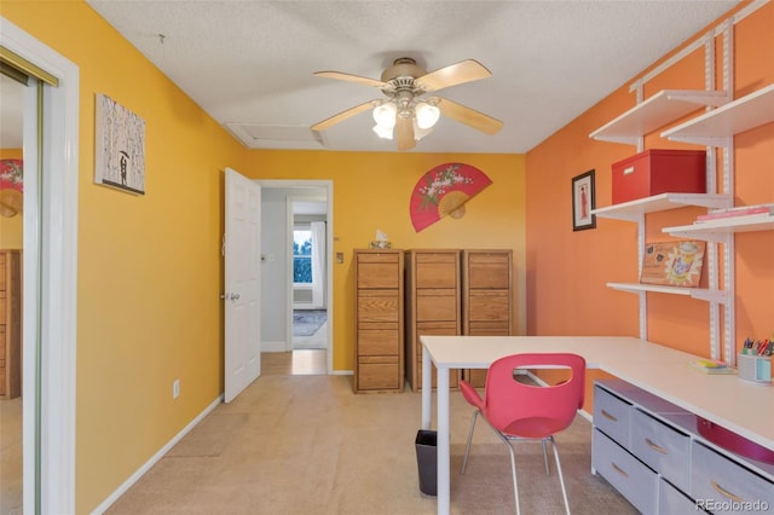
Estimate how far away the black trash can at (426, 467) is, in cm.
190.0
